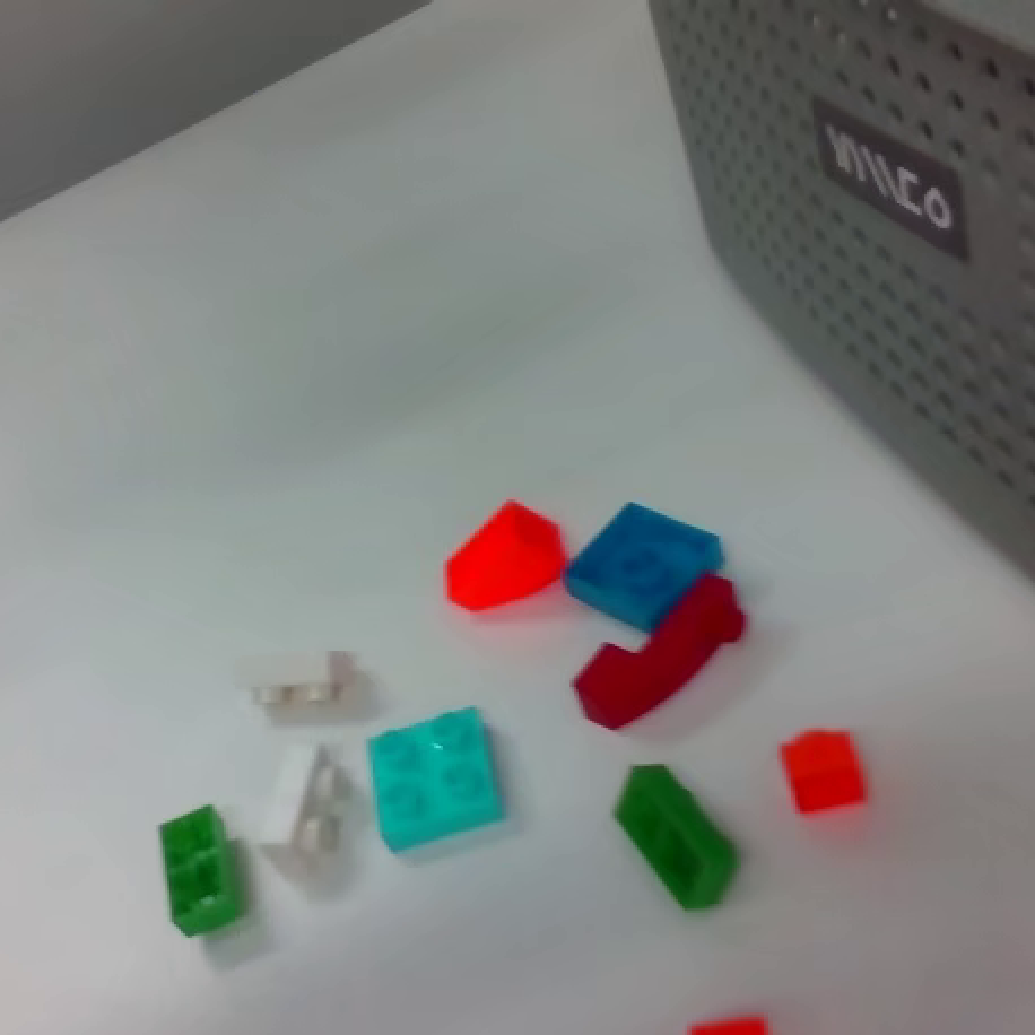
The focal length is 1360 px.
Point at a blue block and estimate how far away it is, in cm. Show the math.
Position in the image: (642, 563)
Endpoints: (602, 611), (684, 524)
Apparent span = √((684 − 602)² + (611 − 524)²) = 120 px
Actual span ≈ 3.4 cm
Depth = focal length × actual span / apparent span = 1360 × 3.4 / 120 = 38.5 cm
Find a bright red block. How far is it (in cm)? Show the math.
Position in the image: (823, 767)
Endpoints: (812, 731), (834, 804)
Apparent span = √((834 − 812)² + (804 − 731)²) = 76 px
Actual span ≈ 1.7 cm
Depth = focal length × actual span / apparent span = 1360 × 1.7 / 76 = 30.4 cm
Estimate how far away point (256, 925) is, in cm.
35.5
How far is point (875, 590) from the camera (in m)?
0.36
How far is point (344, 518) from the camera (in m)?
0.45
